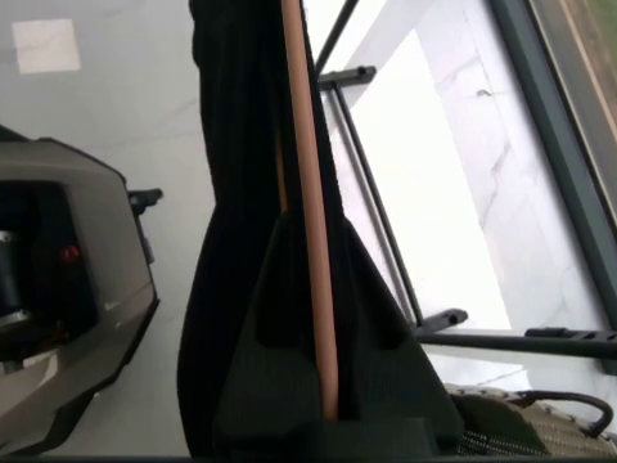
The surface at (433, 305) appears at a camera distance of 111.4 centimetres.
Looking through the camera, the surface at (509, 318) is about 116.5 centimetres away.
The surface at (444, 354) has a depth from the camera of 109.7 centimetres.
In this image, the depth of the surface at (370, 98) is roughly 119.0 centimetres.
The range from the camera to the surface at (405, 160) is 118.0 centimetres.
Looking at the surface at (111, 90) and the surface at (510, 184), the one further back is the surface at (510, 184).
The estimated distance from the surface at (111, 90) to the surface at (433, 305) is 97.7 centimetres.
